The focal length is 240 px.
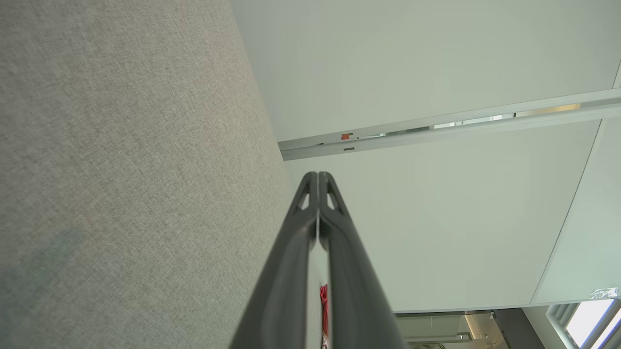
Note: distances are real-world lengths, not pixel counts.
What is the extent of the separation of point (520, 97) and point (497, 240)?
0.538 m

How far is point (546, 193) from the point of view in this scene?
2.475 feet

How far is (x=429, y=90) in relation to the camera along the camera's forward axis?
0.658 m

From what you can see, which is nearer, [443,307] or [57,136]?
[57,136]

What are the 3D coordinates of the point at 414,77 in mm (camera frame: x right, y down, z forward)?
(286, -243, 646)

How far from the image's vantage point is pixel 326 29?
0.613m

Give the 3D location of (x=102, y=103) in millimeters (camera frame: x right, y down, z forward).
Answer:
(-126, -39, 140)

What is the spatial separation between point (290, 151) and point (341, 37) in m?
0.375

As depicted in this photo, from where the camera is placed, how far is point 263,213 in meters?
0.322

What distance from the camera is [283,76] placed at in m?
0.686

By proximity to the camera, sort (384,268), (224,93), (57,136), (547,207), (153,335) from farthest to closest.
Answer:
(384,268)
(547,207)
(224,93)
(153,335)
(57,136)

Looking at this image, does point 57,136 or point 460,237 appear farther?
point 460,237

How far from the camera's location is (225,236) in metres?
0.236

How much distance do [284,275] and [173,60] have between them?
0.213 m

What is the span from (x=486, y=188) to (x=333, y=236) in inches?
35.96

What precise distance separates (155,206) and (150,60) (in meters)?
0.111

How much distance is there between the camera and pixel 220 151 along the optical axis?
0.248 metres

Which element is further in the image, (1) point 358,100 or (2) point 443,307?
(2) point 443,307

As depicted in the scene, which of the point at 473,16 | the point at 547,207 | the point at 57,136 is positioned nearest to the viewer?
the point at 57,136

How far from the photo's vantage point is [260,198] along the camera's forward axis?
32.1 centimetres

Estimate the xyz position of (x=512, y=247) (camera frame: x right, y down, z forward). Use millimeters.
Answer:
(776, 312, 878)

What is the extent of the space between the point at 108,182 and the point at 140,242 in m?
0.044

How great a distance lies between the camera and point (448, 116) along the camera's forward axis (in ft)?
2.250
